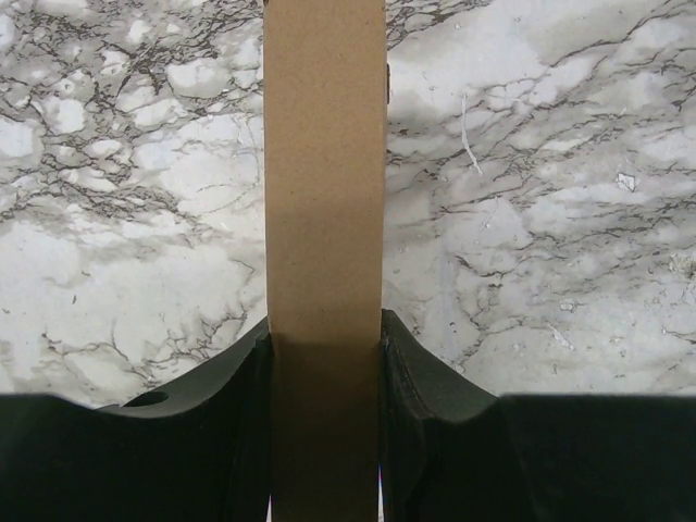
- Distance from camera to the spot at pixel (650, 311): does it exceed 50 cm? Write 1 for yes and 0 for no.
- 0
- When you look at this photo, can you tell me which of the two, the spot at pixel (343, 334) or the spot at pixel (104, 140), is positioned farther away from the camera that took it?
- the spot at pixel (104, 140)
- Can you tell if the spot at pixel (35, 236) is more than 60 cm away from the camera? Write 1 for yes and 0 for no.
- 0
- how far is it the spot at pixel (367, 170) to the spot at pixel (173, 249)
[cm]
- 19.4 cm
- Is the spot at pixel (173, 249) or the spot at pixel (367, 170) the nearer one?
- the spot at pixel (367, 170)
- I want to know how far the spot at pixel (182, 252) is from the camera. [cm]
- 26.1 cm
